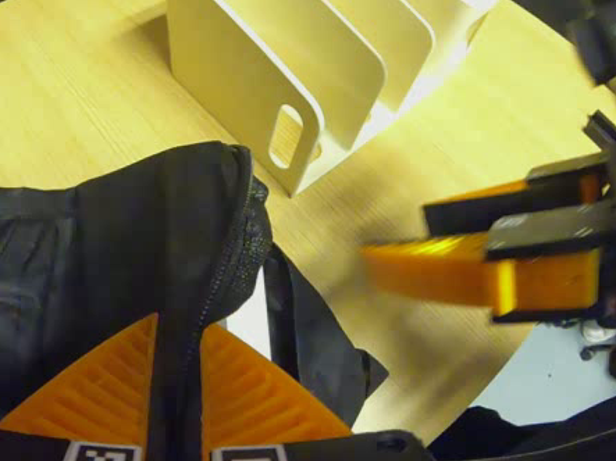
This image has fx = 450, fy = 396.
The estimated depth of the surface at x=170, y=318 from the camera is 131 mm.
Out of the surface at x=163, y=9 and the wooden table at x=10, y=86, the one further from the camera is the surface at x=163, y=9.
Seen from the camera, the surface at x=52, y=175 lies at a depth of 372 mm.
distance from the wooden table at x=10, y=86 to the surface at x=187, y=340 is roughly 459 mm
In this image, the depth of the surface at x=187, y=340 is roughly 123 mm.
